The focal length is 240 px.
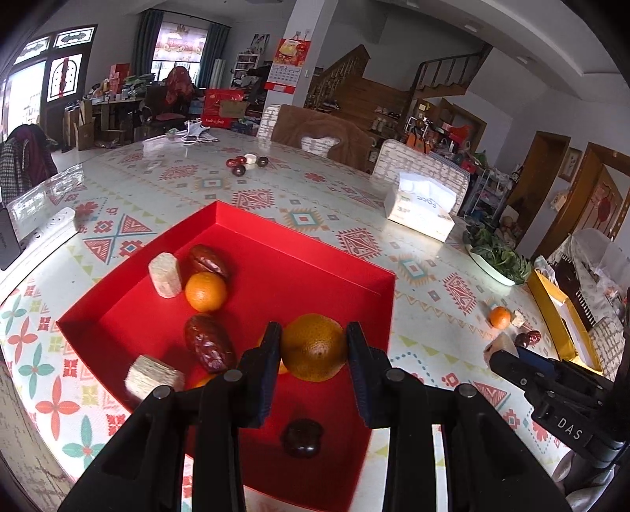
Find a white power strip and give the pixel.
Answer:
(43, 236)

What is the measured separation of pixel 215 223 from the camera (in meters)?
0.29

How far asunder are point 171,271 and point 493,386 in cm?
36.7

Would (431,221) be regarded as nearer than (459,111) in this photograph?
Yes

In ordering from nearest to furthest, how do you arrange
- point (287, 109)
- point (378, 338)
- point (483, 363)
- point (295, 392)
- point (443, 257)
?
point (295, 392)
point (378, 338)
point (483, 363)
point (443, 257)
point (287, 109)

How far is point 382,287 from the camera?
26.9cm

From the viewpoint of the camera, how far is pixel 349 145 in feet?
2.84

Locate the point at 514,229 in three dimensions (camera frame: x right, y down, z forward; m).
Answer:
(2.897, -0.520, 2.581)

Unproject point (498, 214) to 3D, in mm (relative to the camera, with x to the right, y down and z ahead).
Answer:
(2999, -829, 3038)

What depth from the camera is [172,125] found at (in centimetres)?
243.2

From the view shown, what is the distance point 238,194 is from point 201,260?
20.8cm

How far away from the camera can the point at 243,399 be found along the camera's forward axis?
0.07m

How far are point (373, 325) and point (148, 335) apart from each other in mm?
211

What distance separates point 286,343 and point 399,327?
0.585ft

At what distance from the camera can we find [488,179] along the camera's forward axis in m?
2.99

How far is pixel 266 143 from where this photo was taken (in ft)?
2.29

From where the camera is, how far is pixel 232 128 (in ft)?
7.32

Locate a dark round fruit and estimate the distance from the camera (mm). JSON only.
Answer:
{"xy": [302, 437], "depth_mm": 120}

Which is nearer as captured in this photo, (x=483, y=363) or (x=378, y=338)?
(x=378, y=338)

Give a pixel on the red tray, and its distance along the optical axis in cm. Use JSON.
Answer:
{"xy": [299, 244], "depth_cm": 27.2}
